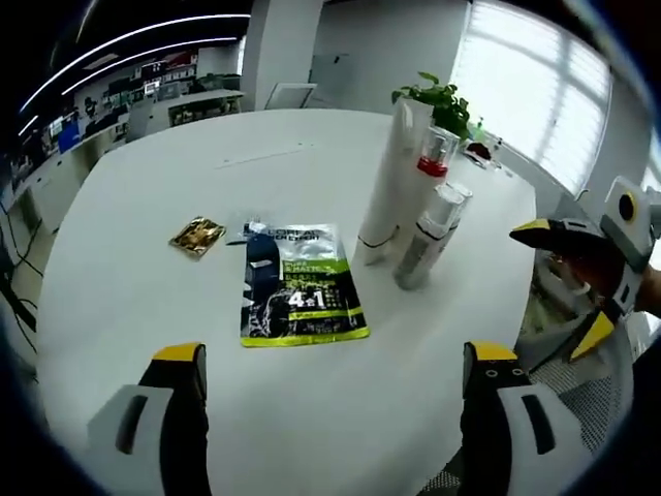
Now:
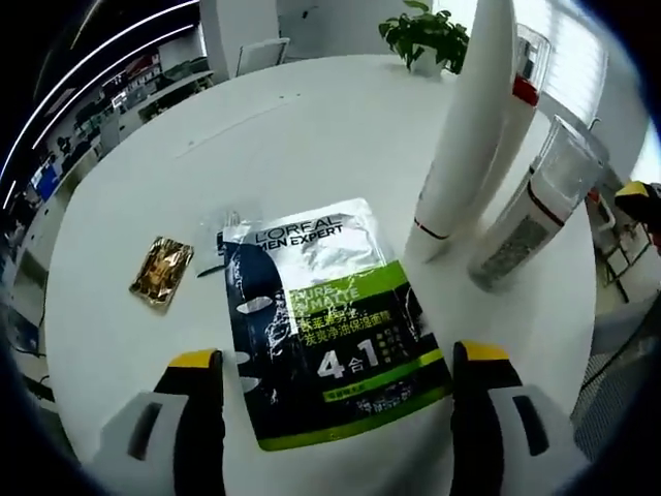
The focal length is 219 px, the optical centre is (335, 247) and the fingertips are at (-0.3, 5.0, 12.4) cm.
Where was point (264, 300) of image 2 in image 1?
[267, 262]
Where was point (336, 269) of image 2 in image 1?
[311, 255]
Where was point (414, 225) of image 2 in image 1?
[358, 240]
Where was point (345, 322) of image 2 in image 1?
[309, 280]
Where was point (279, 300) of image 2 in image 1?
[276, 263]
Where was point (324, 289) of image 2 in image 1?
[302, 263]
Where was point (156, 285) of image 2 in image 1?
[193, 243]
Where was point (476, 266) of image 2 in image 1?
[396, 269]
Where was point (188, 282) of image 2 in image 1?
[218, 246]
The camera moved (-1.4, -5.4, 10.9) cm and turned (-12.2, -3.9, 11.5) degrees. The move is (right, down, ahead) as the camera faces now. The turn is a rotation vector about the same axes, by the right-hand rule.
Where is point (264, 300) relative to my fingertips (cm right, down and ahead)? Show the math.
Same point in image 1: (267, 262)
Lens distortion: small
With the camera's turn undone = (267, 262) rotated by (12.2, 3.9, -11.5) degrees = (282, 227)
Disparity in y = 227 - 300 = -73 px
Pixels from centre = 227 - 247 = -20 px
Depth = (focal length * move down - pixels from centre * move ahead) / disparity = (219 * (-5.4) - (-20) * 10.9) / (-73) = (-1182.6 - (-218)) / (-73) = -964.6 / (-73) = 13.2 cm
Right of the camera ~ -4.5 cm
Down from the camera ~ 3.4 cm
From the fingertips = (right, down, depth) - fingertips = (-4.5, 3.4, 13.2) - (-0.3, 5.0, 12.4) = (-4.2, -1.6, 0.8) cm
Between the fingers? maybe
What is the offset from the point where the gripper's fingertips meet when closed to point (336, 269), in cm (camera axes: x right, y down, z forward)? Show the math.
Same point in image 1: (311, 255)
Lens distortion: small
With the camera's turn undone = (311, 255) rotated by (12.2, 3.9, -11.5) degrees = (323, 212)
Disparity in y = 212 - 269 = -57 px
Pixels from centre = 212 - 247 = -35 px
Depth = (focal length * move down - pixels from centre * move ahead) / disparity = (219 * (-5.4) - (-35) * 10.9) / (-57) = (-1182.6 - (-381.5)) / (-57) = -801.1 / (-57) = 14.1 cm
Right of the camera = (x - centre x) * depth / focal length = (336 - 335) * 14.1 / 219 = 0.1 cm
Down from the camera = (y - centre y) * depth / focal length = (269 - 247) * 14.1 / 219 = 1.4 cm
From the fingertips = (right, down, depth) - fingertips = (0.1, 1.4, 14.1) - (-0.3, 5.0, 12.4) = (0.4, -3.6, 1.7) cm
Between the fingers? no
